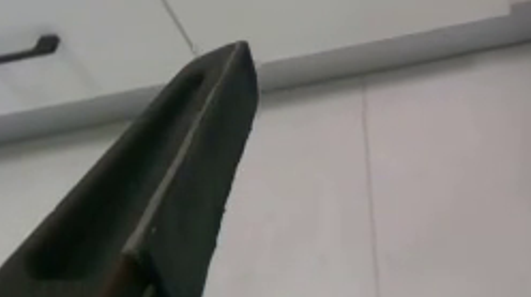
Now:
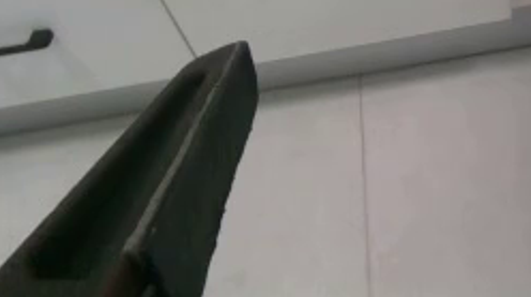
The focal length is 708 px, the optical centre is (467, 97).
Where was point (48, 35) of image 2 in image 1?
[54, 40]
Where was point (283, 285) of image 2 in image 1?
[290, 283]
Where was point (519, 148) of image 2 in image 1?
[521, 143]
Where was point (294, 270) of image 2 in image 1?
[301, 268]
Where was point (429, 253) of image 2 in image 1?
[434, 248]
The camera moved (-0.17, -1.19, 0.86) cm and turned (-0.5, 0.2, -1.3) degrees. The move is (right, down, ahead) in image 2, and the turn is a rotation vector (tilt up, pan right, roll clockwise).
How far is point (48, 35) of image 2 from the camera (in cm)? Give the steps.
Match in image 1: (54, 40)
Lens distortion: too large to triangulate
Depth ≈ 75.5 cm
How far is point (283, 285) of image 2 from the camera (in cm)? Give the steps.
Match in image 1: (290, 283)
Lens distortion: small
Without the rotation = (290, 283) rotated by (0.5, -0.2, 1.3) degrees = (284, 272)
Parallax in y = 272 - 285 = -13 px
Pixels from centre = 272 - 97 = 175 px
Depth = (focal length · move down - pixels from centre · move ahead) / parallax = (708 · (-1.19) - 175 · 0.86) / (-13) = (-842.52 - 150.5) / (-13) = -993.02 / (-13) = 76.4 cm
